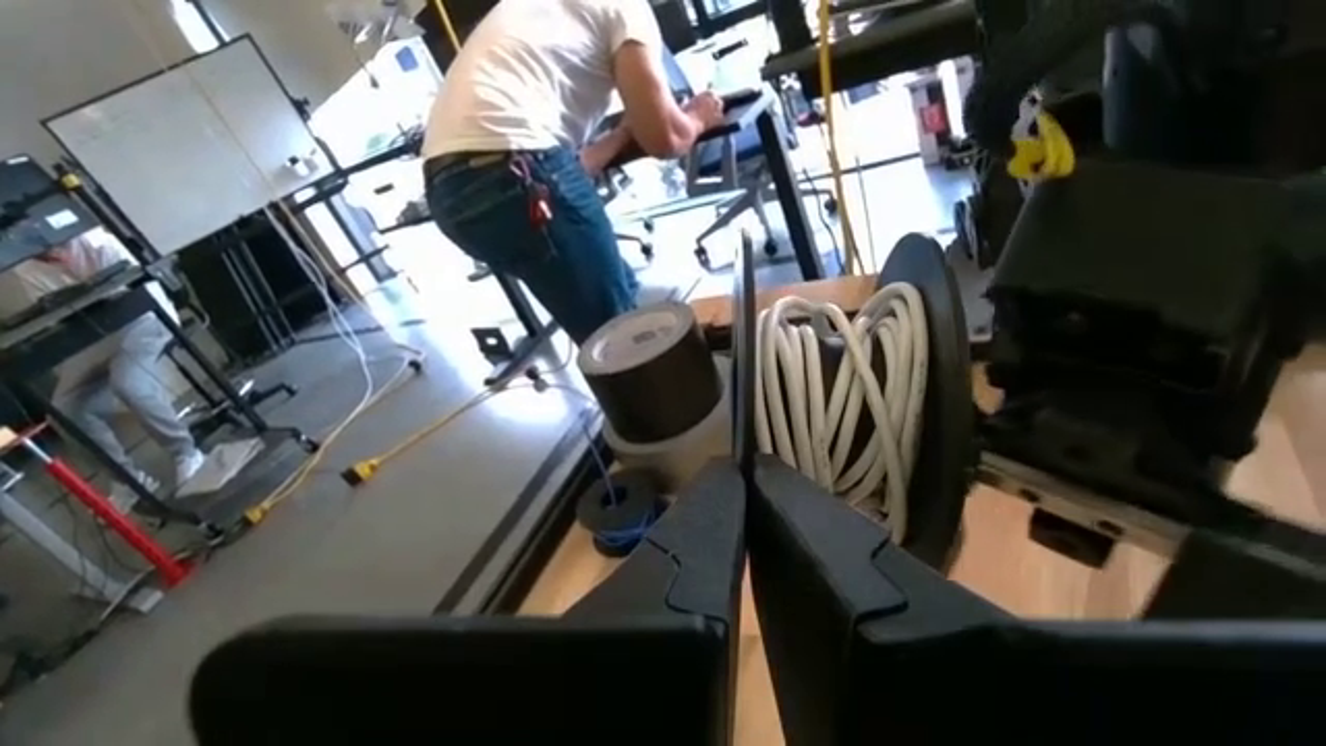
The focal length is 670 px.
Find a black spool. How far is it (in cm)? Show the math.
Pixel: (647, 359)
Endpoints: (597, 397), (707, 350)
Apparent size = sqrt((707 - 597)^2 + (397 - 350)^2) = 120 px
Actual size ≈ 9.9 cm
Distance from the camera = focal length * actual size / apparent size = 670 * 9.9 / 120 = 55.3 cm
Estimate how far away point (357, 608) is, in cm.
200.6
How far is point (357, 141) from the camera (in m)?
3.98
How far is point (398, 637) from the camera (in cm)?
3.6
